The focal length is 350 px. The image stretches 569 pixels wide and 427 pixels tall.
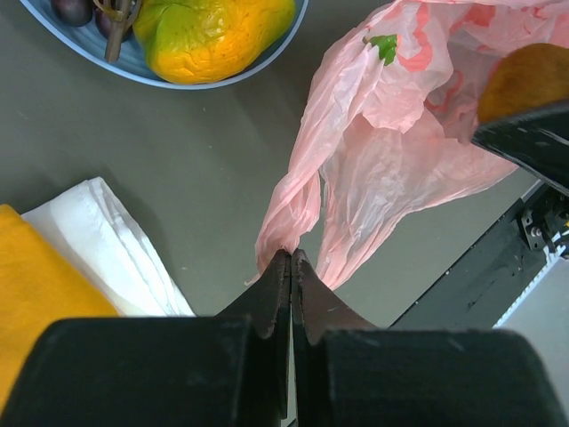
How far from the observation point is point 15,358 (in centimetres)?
18.5

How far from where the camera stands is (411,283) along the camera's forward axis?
37.6cm

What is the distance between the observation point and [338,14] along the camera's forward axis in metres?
0.298

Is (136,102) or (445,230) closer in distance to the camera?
(136,102)

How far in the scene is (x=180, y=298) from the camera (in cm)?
26.0

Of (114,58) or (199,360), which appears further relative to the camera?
(114,58)

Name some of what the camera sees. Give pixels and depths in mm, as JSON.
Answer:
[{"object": "pink plastic bag", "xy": [391, 151], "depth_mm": 212}, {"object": "blue plate", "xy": [134, 67], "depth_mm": 217}]

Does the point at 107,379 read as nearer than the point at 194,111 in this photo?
Yes

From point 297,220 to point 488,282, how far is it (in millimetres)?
394

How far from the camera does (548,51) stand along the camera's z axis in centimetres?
19.1

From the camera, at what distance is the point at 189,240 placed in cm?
26.6

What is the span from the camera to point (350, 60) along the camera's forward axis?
13.9 centimetres

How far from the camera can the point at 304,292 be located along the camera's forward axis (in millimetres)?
100

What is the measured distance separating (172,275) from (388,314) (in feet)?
0.745

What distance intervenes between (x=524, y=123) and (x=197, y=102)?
0.209m

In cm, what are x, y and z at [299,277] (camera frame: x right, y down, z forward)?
(0.3, 2.1, 11.2)

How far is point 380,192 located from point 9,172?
22.7 centimetres

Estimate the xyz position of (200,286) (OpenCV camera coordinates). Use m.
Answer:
(-0.070, 0.057, 0.274)
